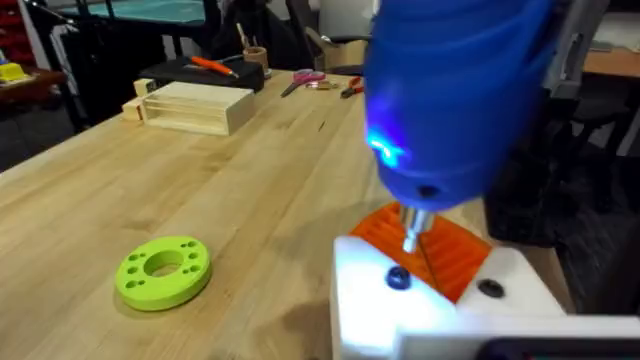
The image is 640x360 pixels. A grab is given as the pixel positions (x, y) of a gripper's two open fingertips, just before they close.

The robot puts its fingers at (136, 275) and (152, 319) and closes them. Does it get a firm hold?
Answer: No

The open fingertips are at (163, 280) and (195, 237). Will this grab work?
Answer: Yes

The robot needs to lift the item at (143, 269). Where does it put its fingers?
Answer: [[163, 330], [171, 267]]

